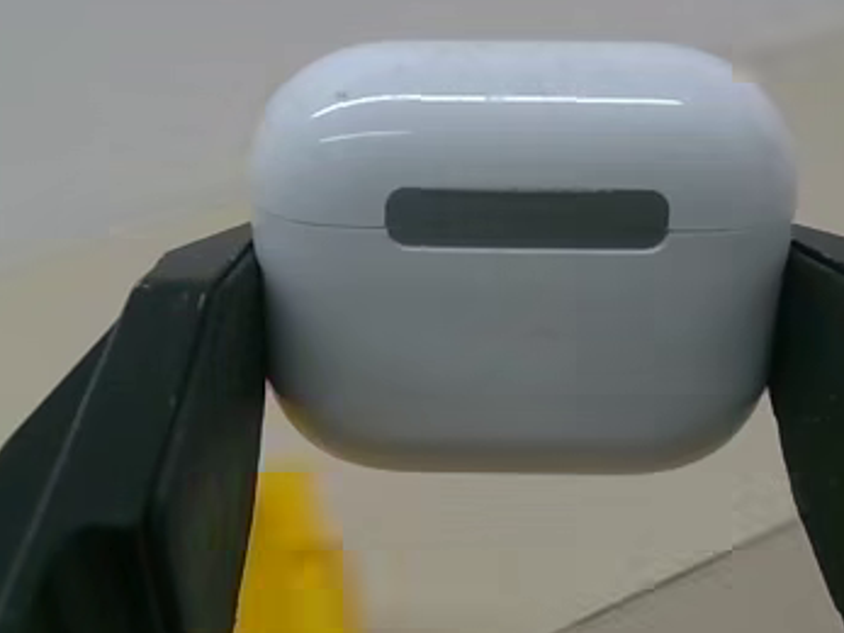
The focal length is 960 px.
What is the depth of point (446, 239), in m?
0.085
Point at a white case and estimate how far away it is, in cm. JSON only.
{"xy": [521, 242], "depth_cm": 8.5}
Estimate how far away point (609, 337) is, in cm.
8.7
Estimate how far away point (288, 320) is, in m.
0.089
